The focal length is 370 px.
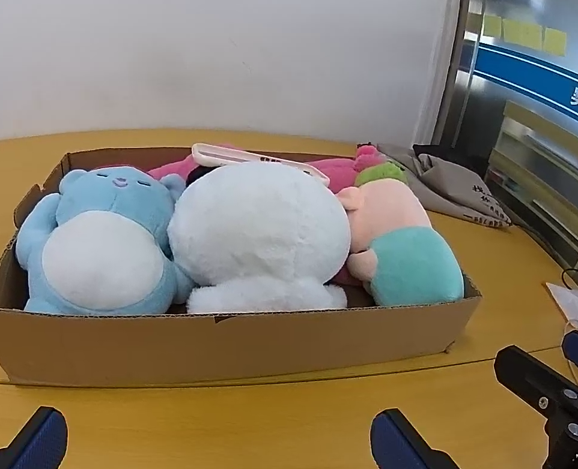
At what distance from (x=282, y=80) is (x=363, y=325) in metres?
0.799

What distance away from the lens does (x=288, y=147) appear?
0.897 meters

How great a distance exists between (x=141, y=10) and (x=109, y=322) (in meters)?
0.826

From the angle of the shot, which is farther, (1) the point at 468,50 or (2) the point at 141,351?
(1) the point at 468,50

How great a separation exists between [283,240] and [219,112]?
745 millimetres

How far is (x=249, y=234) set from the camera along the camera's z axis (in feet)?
0.891

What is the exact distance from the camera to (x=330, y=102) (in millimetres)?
988

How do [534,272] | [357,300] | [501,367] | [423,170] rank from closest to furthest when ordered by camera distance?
[501,367] → [357,300] → [534,272] → [423,170]

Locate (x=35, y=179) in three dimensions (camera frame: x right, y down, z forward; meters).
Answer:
(-0.449, -0.120, 0.551)

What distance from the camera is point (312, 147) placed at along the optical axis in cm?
94.9

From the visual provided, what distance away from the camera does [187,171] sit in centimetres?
40.9

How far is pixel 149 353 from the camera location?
0.233m

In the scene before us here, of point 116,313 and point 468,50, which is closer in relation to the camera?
point 116,313

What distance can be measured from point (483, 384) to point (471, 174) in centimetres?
69.1

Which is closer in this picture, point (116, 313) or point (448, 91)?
point (116, 313)

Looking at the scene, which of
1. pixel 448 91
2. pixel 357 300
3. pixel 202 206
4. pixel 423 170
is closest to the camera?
pixel 202 206

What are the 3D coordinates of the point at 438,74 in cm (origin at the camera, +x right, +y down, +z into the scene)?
(48.4, -51.3, 101.2)

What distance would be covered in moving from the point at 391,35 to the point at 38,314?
106.7 centimetres

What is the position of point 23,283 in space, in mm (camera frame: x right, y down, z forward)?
(-236, 37, 266)

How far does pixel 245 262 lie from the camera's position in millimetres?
274

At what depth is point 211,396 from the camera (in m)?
0.267

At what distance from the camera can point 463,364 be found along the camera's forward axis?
1.181 feet

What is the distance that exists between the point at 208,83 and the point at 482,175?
0.823 m
